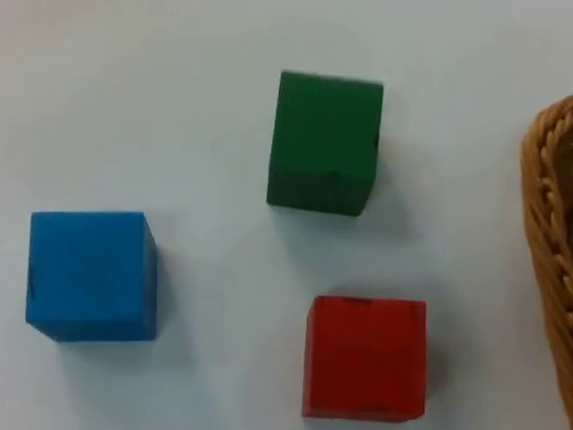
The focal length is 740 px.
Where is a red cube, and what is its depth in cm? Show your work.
Location: (364, 358)
Edge pixels: (306, 355), (426, 362)
Size in the image = √((426 − 306)² + (362 − 355)²) = 120 px
Actual size ≈ 5.1 cm
Depth = focal length × actual size ÷ size in the image = 740 × 5.1 ÷ 120 = 31.4 cm
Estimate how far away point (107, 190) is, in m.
0.378
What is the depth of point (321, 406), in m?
0.308
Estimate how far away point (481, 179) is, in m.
0.386
